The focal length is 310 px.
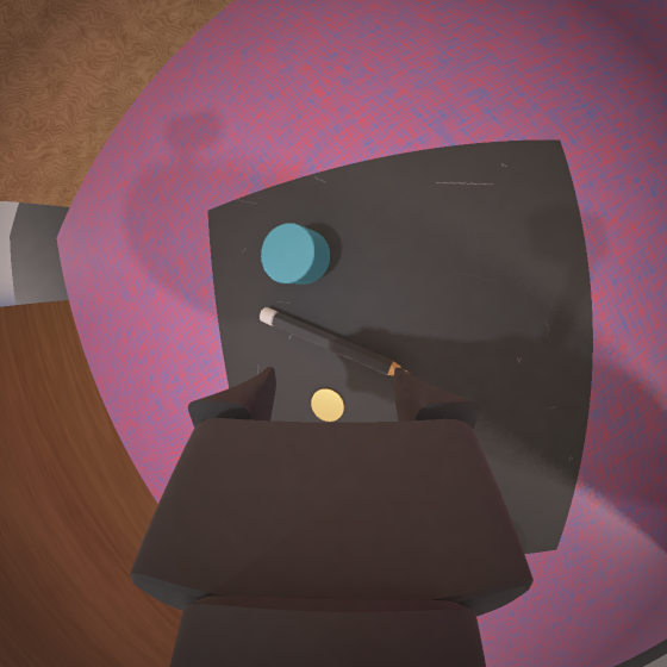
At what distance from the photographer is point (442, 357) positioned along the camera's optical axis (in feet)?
0.57

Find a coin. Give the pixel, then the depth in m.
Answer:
(328, 404), 0.202 m

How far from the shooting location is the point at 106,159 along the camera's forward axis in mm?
272

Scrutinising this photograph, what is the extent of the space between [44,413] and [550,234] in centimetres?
71.0

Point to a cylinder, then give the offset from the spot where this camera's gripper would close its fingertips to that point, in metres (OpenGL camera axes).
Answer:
[294,254], offset (-0.022, 0.067, -0.019)

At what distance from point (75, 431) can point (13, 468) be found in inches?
5.94

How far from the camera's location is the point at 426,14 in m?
0.14

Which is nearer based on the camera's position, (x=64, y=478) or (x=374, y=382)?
(x=374, y=382)

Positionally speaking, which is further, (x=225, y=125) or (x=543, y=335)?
(x=225, y=125)

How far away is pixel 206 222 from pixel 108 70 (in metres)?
0.34

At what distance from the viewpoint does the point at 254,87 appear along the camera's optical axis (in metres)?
0.19

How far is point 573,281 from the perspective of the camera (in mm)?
140

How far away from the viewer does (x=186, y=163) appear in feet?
0.73

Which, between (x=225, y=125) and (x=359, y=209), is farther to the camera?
(x=225, y=125)

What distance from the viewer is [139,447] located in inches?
11.88

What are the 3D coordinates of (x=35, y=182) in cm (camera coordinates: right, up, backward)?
(-49.2, 24.8, -29.1)

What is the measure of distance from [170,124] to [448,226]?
0.28 metres

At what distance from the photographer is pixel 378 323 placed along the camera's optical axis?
185 mm

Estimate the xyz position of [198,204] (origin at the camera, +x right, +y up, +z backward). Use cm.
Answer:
(-11.2, 10.7, -22.3)
